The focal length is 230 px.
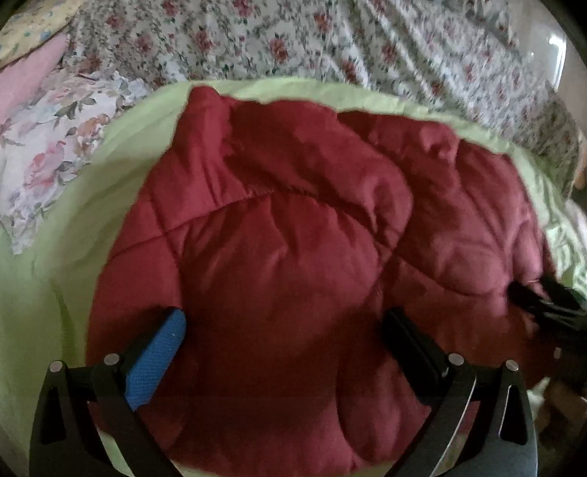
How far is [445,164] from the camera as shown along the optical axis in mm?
169

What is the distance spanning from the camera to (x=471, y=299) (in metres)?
0.103

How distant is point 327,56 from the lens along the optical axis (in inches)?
13.93

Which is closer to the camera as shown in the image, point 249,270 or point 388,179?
point 249,270

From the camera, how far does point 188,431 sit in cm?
6.6

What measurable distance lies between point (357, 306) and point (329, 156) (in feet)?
0.312

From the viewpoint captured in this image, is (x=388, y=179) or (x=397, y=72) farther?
(x=397, y=72)

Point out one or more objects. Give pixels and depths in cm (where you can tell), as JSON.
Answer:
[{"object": "pink pillow", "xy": [24, 79]}, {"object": "puffy dark red quilted jacket", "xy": [294, 250], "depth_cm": 11.2}, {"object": "pale green sheet", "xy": [47, 265]}, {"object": "floral pillow", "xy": [55, 159]}]

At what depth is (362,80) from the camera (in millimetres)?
391

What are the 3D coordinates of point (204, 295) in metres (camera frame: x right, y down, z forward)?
(-0.040, 0.026, 0.100)

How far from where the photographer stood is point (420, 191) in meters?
0.148

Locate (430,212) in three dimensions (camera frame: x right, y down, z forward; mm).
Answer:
(91, -17, 136)

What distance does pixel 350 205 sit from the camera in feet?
0.429

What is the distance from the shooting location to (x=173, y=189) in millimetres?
123

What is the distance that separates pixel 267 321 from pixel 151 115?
0.415 meters

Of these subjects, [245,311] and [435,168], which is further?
[435,168]

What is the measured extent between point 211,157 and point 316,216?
0.083m

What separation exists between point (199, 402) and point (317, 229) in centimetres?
10.1
